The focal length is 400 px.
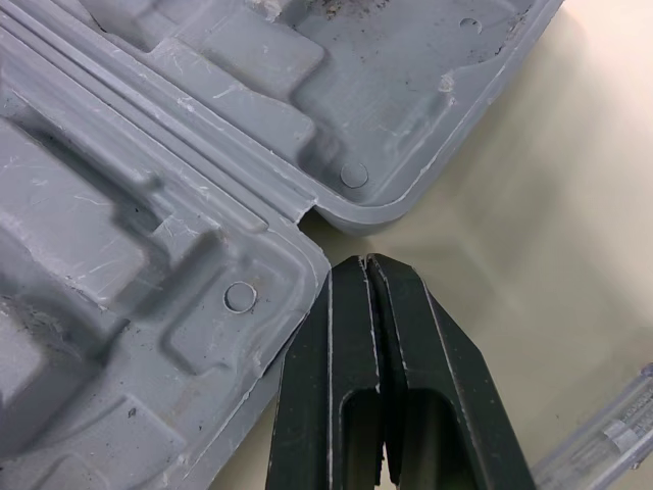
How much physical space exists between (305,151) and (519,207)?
65mm

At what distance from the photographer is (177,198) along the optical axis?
0.315ft

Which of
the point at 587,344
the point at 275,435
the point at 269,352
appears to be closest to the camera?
the point at 275,435

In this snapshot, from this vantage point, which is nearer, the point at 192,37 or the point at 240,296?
the point at 240,296

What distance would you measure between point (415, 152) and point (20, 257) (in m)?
0.097

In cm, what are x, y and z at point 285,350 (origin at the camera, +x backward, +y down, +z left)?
(-8.5, 2.3, 0.9)

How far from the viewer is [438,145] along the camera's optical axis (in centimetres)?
10.0

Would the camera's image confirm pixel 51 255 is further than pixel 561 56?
No

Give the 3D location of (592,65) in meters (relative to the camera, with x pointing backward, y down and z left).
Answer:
(-0.136, -0.061, -0.091)

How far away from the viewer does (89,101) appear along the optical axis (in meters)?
0.097

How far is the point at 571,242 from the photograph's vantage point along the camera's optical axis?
0.375ft

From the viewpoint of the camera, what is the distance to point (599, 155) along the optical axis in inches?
4.90

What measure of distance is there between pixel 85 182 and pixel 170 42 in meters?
0.046

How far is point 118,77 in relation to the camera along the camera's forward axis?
0.334 ft

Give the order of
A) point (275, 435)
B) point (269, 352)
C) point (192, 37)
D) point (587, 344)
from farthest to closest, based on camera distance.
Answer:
1. point (192, 37)
2. point (587, 344)
3. point (269, 352)
4. point (275, 435)

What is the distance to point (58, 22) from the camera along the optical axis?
106mm

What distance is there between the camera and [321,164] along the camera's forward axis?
0.362 feet

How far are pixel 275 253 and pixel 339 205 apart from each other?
1.8 cm

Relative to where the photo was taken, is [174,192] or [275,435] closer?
[275,435]

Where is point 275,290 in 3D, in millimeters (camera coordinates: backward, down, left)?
(-98, 12, 12)

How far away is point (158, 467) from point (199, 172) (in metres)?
0.066

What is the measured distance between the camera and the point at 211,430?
0.081 meters
